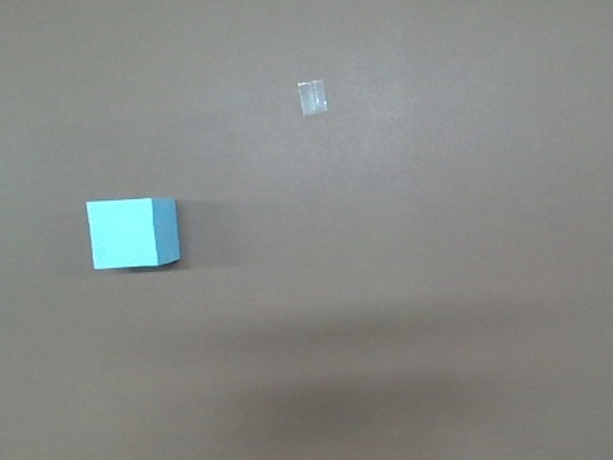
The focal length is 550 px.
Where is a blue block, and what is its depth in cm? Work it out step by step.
Pixel: (133, 232)
Opposite edges: (90, 236), (177, 230)
Apparent size = √((177 − 90)² + (236 − 230)²) = 87 px
Real size ≈ 7.8 cm
Distance = focal length × real size / apparent size = 550 × 7.8 / 87 = 49.3 cm
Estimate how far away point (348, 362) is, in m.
0.561
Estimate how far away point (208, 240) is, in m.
0.542
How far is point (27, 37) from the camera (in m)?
0.511
